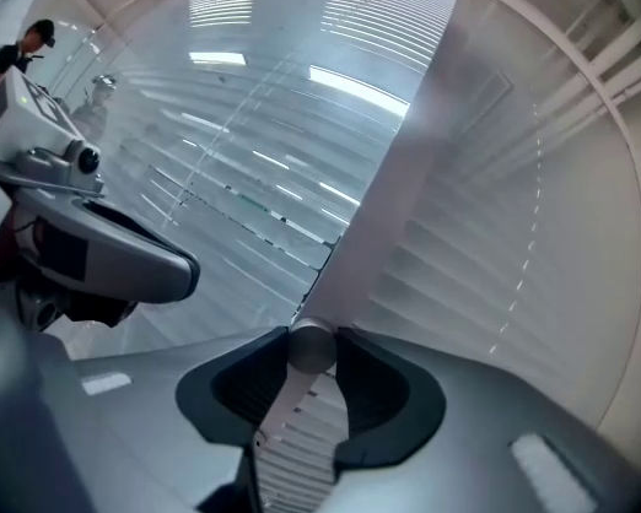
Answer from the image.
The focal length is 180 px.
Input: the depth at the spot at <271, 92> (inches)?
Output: About 5.9 inches.
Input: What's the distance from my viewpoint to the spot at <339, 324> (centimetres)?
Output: About 11.6 centimetres.
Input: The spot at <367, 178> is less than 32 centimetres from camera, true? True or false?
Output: True.
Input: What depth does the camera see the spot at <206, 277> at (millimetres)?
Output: About 151 millimetres.
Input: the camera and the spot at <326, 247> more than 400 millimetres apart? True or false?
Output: False.
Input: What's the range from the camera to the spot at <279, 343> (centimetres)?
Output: About 10.0 centimetres.
